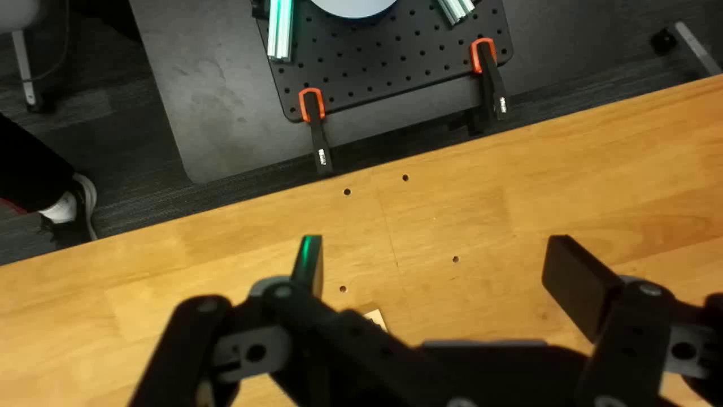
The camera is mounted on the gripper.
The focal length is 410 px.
Along the optical axis, the point at x=484, y=238 is offset behind the point at x=438, y=366 by 49.3 cm.
Along the optical axis, the point at x=134, y=68 is offset behind the point at x=695, y=219 by 74.0 cm.
Along the optical axis, the point at x=444, y=264 is offset behind the point at x=299, y=285 by 45.2 cm.
